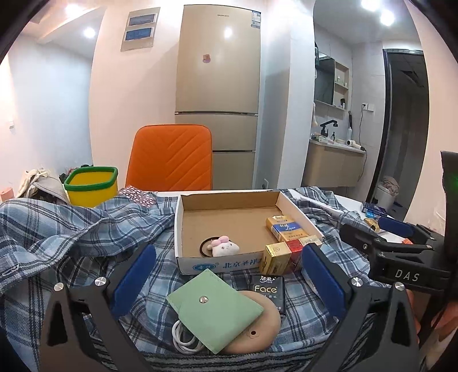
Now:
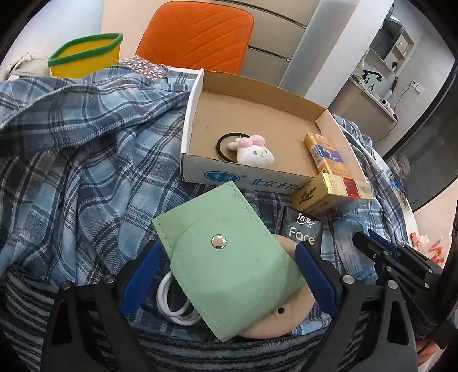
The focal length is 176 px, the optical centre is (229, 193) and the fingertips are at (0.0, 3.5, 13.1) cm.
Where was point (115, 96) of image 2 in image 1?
[126, 223]
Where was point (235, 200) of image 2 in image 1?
[210, 277]
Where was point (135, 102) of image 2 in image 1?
[140, 227]
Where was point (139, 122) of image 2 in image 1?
[146, 241]
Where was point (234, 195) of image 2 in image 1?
[210, 275]
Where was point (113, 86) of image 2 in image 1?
[123, 216]
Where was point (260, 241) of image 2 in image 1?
[228, 295]
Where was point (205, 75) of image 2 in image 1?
[183, 199]
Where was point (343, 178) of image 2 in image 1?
[285, 243]
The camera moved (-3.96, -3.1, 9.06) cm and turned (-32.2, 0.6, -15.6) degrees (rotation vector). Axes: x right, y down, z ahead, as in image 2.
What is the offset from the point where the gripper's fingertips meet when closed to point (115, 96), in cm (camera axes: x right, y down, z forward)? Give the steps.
Match in image 1: (126, 223)
Lens distortion: too large to triangulate
Depth ≈ 14.7 cm
Right of the camera ≈ -12.9 cm
Down from the camera ≈ -11.0 cm
From the fingertips = (right, down, depth) − fingertips = (-12.9, -11.0, 14.7) − (0.0, 3.5, 13.1) = (-12.9, -14.5, 1.6) cm
Would closing now pinch that exact spot? no
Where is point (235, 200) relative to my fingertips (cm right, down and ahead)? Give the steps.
Match in image 1: (210, 277)
Lens distortion: too large to triangulate
Depth ≈ 13.1 cm
Right of the camera = (x − centre x) × depth / focal length = (235 − 229) × 13.1 / 176 = 0.4 cm
Down from the camera = (y − centre y) × depth / focal length = (200 − 193) × 13.1 / 176 = 0.5 cm
From the fingertips = (right, down, depth) − fingertips = (0.4, 0.5, 13.1) − (0.0, 3.5, 13.1) = (0.4, -3.0, 0.0) cm
Would closing now pinch that exact spot? no
